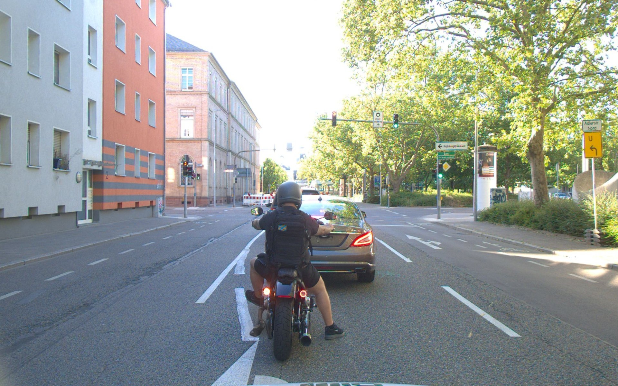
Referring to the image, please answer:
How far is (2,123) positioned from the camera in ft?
48.9

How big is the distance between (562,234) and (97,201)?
59.6ft

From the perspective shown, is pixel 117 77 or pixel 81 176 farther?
pixel 117 77

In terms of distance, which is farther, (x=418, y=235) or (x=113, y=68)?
(x=113, y=68)

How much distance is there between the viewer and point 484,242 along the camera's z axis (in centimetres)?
1688

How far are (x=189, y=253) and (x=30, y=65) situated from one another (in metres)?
8.44

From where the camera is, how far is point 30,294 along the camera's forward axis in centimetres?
801

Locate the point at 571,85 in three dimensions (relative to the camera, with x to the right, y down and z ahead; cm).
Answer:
(1173, -453, 2372)

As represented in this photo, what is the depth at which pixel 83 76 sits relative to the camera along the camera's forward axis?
19756mm

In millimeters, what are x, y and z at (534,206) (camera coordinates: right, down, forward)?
(8924, 629, 21018)

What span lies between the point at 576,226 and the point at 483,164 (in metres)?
16.0

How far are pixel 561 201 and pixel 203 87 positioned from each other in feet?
120

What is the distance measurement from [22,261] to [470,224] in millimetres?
18996

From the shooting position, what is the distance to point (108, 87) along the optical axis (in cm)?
2226

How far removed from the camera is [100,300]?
757 cm

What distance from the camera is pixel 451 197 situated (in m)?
52.3

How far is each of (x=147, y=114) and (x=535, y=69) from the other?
761 inches

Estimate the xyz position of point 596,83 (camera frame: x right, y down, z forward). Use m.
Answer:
(12.28, -4.40, 22.57)

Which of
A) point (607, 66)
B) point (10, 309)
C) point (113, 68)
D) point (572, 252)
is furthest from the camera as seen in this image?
point (113, 68)

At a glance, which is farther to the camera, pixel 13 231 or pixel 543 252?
pixel 13 231

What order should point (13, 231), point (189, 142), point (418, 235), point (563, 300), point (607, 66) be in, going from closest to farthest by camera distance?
1. point (563, 300)
2. point (13, 231)
3. point (418, 235)
4. point (607, 66)
5. point (189, 142)

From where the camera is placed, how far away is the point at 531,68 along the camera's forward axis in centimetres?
1795

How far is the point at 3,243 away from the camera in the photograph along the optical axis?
46.8 feet
